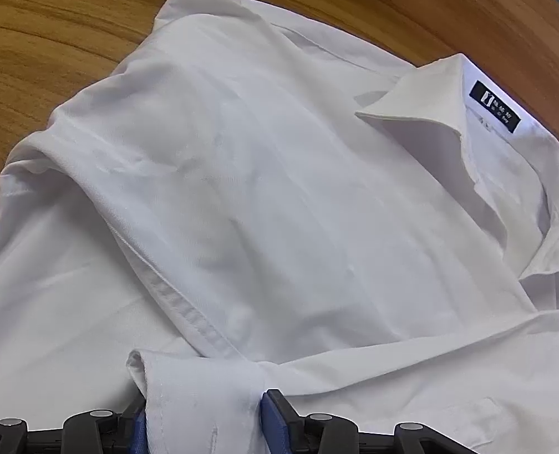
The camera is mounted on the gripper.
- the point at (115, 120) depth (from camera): 6.2 in.
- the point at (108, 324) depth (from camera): 5.2 in.
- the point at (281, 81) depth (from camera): 8.6 in.
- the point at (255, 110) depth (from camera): 7.8 in.
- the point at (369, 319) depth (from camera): 6.3 in.
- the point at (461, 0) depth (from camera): 13.2 in.
